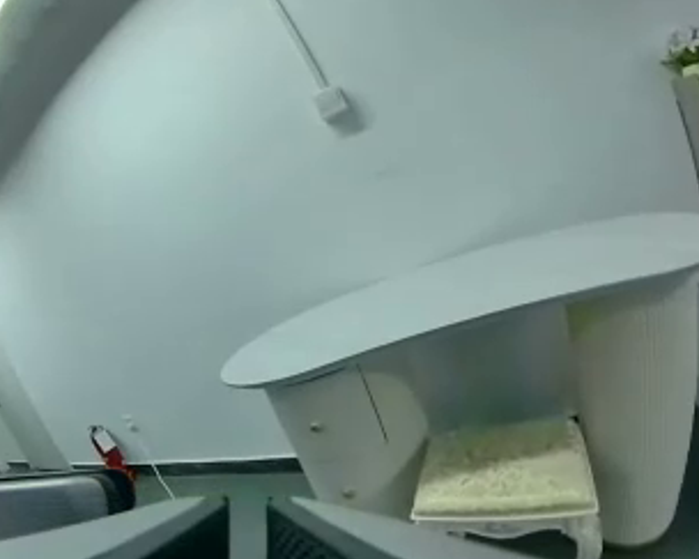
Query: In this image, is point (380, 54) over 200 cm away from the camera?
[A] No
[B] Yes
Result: [A] No
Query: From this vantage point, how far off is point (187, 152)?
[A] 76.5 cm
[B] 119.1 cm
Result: [B] 119.1 cm
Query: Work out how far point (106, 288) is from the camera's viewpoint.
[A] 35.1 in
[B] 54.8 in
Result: [B] 54.8 in
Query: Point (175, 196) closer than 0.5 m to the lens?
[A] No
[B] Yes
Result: [A] No
